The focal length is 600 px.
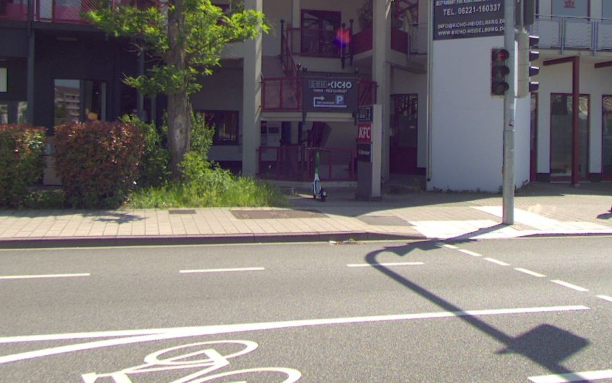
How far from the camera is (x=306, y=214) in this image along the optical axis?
10.8 m

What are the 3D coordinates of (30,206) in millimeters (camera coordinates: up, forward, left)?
(-255, 10872, 5013)

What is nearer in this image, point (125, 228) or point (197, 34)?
point (125, 228)

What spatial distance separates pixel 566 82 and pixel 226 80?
479 inches

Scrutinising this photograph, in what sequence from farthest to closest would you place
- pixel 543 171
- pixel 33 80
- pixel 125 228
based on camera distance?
pixel 543 171 → pixel 33 80 → pixel 125 228

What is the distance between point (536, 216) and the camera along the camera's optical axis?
11664 mm

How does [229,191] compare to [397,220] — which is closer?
[397,220]

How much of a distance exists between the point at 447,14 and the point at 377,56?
9.28ft

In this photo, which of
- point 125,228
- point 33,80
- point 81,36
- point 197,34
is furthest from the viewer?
point 81,36

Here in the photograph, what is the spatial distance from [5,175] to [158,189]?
2893 millimetres

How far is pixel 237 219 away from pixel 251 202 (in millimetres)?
1712

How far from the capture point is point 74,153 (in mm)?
10634

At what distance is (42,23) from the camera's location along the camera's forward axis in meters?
14.2

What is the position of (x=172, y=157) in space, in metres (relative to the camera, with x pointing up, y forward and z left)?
(0.70, 12.52, 2.78)

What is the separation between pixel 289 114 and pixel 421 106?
6.29 meters

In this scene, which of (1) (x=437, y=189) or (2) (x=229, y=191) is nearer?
(2) (x=229, y=191)

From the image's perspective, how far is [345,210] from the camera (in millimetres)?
11409

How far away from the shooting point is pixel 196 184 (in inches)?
479

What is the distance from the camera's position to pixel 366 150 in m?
13.9

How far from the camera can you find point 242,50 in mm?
17058

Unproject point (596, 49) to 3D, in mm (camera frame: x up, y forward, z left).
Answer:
(4122, 18141, -8741)

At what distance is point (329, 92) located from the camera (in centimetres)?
1655

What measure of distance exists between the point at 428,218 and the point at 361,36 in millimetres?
9707
